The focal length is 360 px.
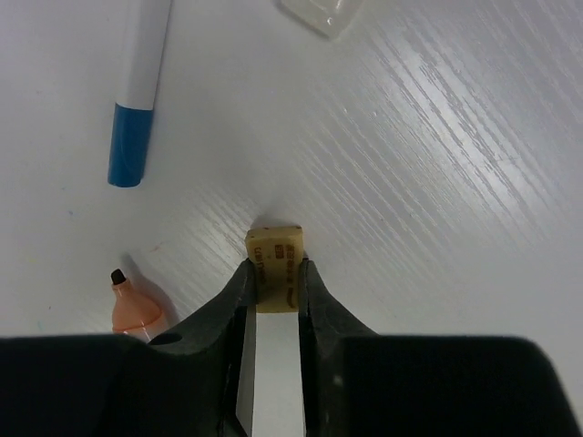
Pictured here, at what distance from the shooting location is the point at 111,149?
0.131m

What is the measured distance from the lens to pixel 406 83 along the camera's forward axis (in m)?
0.122

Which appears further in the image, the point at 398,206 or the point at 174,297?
the point at 174,297

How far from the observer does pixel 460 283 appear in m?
0.148

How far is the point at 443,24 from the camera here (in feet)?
0.377

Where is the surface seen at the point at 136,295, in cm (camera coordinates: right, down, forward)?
(-6.7, 3.2, 15.3)

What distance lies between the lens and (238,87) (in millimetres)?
126

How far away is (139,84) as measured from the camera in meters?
0.123

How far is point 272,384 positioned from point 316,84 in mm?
138

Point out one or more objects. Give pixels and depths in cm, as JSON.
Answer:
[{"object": "blue-tipped pen", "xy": [138, 101], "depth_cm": 12.4}, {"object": "small cream eraser block", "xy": [275, 244], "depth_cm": 13.7}, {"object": "orange-tipped crayon", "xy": [132, 307], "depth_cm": 15.2}]

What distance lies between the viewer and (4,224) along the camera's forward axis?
153mm

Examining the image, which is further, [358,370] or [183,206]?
[183,206]

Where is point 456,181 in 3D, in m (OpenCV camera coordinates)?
(0.061, -0.015, 0.133)

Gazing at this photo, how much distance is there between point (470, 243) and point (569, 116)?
55 millimetres

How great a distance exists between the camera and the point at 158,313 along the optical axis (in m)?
0.156

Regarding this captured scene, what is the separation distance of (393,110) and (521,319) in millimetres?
105

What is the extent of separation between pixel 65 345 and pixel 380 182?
0.118 meters

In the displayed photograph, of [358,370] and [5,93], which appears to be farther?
[5,93]
